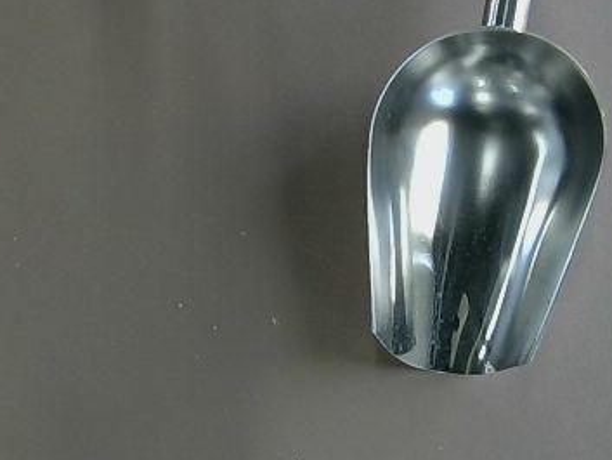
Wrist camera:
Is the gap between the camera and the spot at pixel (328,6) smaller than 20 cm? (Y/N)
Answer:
N
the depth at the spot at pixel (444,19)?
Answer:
approximately 37 cm
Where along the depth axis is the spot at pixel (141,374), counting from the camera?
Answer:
approximately 36 cm
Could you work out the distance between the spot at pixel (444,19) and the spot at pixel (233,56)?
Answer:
approximately 10 cm
